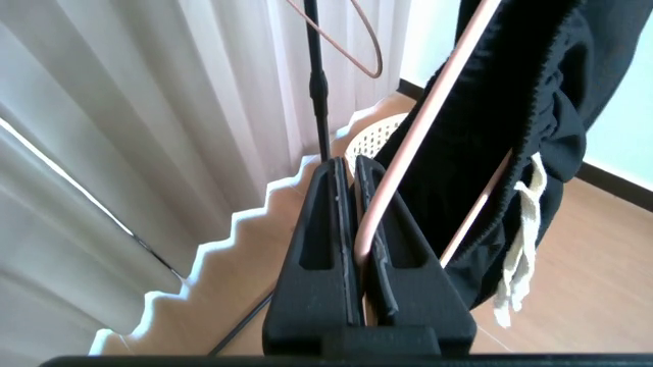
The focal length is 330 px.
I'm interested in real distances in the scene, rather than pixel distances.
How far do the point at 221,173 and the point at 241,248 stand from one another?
0.356 metres

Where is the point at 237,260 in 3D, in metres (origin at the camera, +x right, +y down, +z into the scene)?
(-0.325, 0.290, 1.257)

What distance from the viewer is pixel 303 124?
1.250 m

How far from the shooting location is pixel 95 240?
865 millimetres

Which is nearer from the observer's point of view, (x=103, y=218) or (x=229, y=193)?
(x=103, y=218)

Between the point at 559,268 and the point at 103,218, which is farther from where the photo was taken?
the point at 559,268

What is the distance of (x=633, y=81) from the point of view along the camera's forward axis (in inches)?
41.15

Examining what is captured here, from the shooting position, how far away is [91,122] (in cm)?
69.9

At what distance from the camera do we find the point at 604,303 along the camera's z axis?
1073 millimetres

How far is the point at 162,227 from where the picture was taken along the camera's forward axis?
1016 millimetres

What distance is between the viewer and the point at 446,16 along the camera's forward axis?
1317 millimetres

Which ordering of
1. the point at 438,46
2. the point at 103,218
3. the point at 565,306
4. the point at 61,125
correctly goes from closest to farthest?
the point at 61,125 → the point at 103,218 → the point at 565,306 → the point at 438,46

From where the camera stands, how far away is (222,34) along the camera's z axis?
0.773m

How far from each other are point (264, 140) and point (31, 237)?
25.68 inches

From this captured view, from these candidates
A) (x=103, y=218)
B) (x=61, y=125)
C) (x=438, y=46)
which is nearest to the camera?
(x=61, y=125)

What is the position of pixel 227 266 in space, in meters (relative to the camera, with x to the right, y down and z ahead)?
(-0.359, 0.310, 1.242)

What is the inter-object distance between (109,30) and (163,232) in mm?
608

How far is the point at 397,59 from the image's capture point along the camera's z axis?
1.494 m

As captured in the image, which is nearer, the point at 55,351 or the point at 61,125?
the point at 61,125

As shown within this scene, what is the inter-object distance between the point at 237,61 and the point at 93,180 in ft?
1.450

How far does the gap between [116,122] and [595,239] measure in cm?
156.8

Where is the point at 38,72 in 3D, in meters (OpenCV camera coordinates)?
(-0.501, -0.195, 0.580)

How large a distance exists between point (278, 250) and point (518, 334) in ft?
2.801
